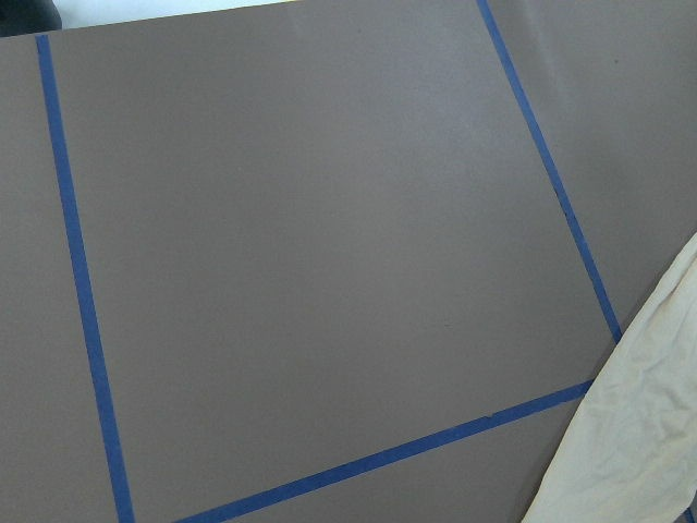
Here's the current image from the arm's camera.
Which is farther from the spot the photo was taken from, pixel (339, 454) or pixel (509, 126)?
pixel (509, 126)

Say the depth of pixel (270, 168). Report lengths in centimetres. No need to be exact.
42

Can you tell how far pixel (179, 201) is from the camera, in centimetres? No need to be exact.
40

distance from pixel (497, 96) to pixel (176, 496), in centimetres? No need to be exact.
43

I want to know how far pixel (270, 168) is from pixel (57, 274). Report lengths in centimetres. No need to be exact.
18

